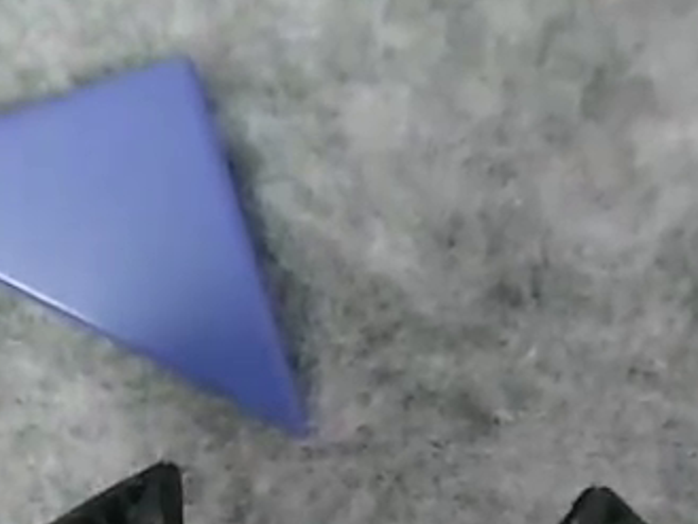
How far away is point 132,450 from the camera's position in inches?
4.98

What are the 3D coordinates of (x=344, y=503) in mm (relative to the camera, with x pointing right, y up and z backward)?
(0, -33, -132)

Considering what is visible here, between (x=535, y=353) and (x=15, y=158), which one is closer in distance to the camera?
(x=15, y=158)

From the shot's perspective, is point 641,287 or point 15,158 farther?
point 641,287

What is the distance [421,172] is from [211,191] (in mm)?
29

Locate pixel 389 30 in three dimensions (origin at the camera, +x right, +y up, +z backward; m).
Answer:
(0.005, 0.029, -0.127)

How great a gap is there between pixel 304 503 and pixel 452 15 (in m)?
0.067

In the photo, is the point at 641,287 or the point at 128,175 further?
the point at 641,287

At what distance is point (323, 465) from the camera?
0.131 meters

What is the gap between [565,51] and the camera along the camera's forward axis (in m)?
0.131

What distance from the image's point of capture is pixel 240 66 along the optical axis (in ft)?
0.407

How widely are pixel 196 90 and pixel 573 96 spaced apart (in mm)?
49

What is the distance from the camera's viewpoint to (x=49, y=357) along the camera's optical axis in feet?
0.406

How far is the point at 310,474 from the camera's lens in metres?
0.131

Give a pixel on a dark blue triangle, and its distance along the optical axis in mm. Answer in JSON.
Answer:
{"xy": [88, 225], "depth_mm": 115}

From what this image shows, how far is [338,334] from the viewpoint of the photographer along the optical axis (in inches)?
5.10

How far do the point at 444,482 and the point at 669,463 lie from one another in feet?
0.102

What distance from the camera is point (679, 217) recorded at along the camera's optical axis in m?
0.136
